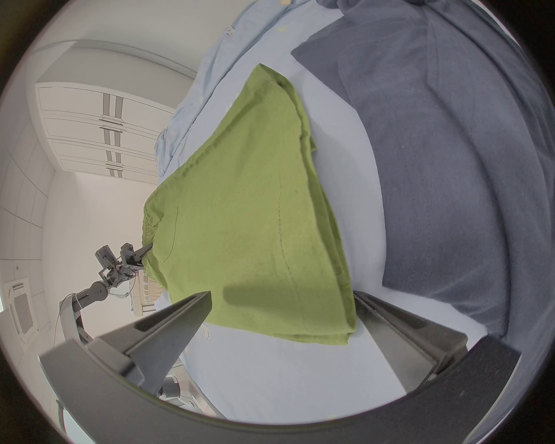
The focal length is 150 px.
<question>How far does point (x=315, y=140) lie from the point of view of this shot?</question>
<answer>11.2 centimeters</answer>
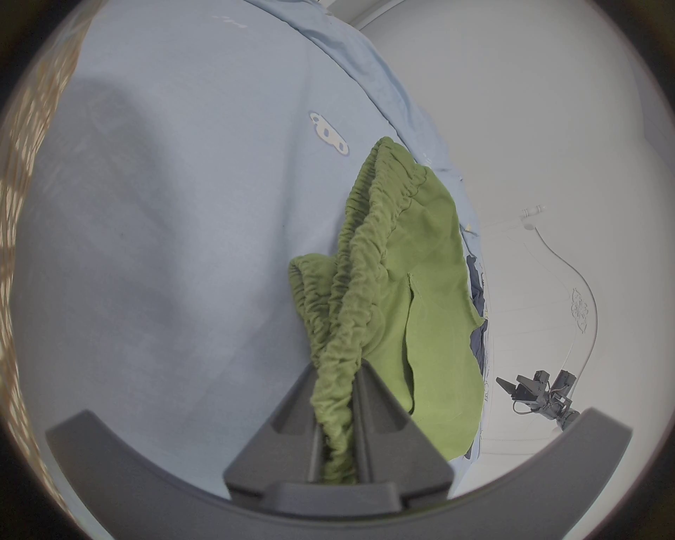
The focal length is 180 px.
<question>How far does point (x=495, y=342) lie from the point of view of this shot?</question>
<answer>72.7 centimeters</answer>
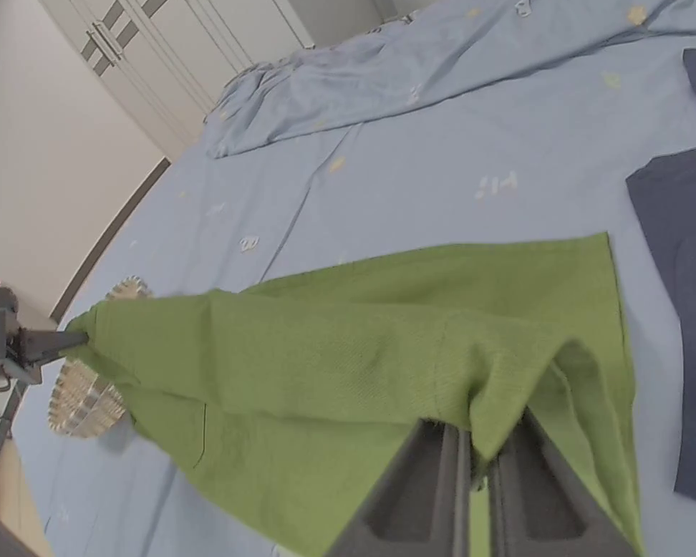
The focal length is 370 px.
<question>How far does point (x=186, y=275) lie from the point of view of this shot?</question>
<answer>68.8 centimeters</answer>
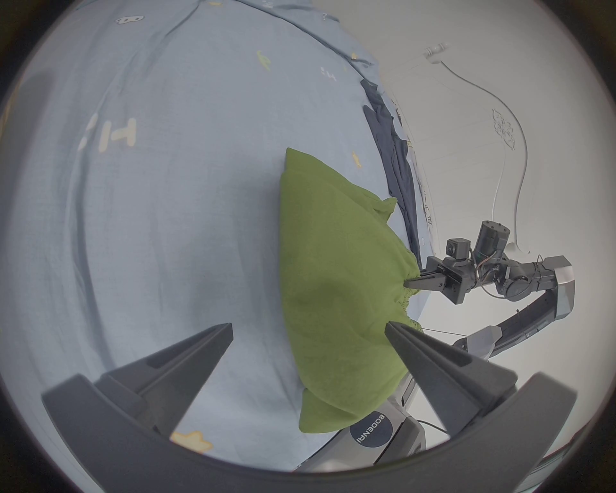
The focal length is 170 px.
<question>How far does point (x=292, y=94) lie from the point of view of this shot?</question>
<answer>18.4 centimeters</answer>
